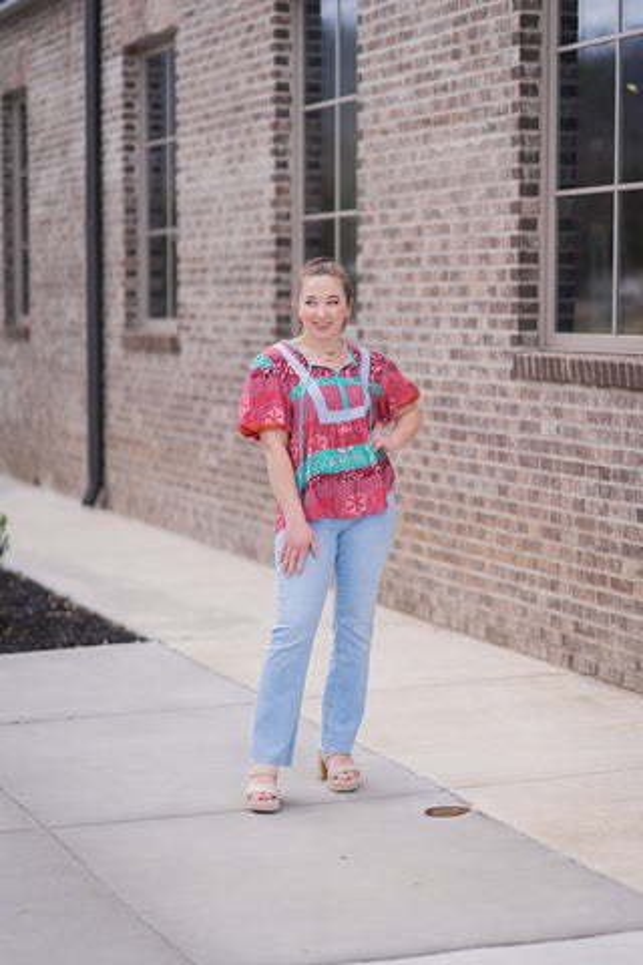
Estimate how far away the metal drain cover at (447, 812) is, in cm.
715.5
